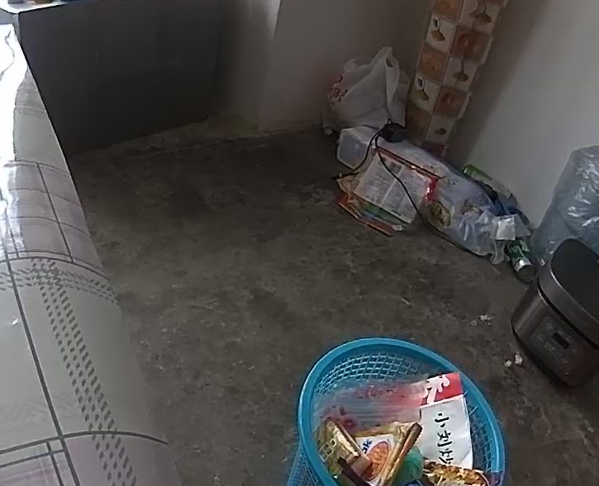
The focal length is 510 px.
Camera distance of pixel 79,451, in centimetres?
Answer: Close to 14.9 centimetres.
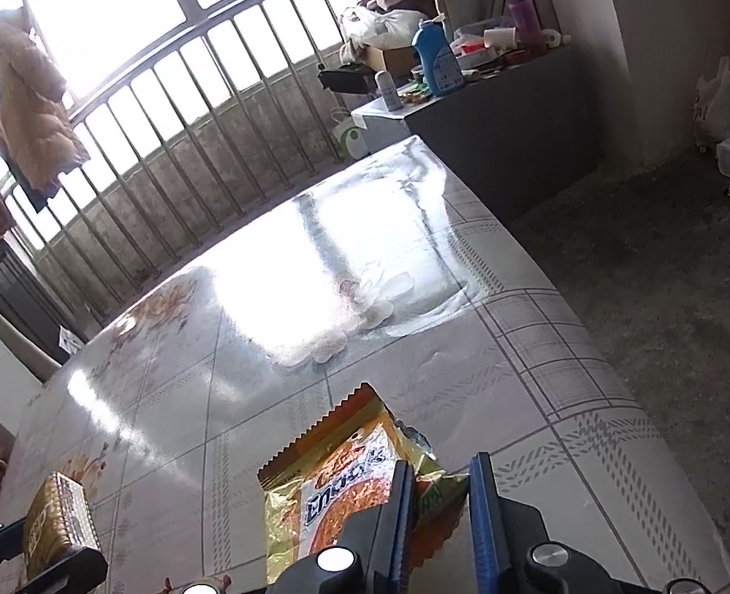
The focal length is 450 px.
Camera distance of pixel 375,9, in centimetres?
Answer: Close to 140.7 centimetres.
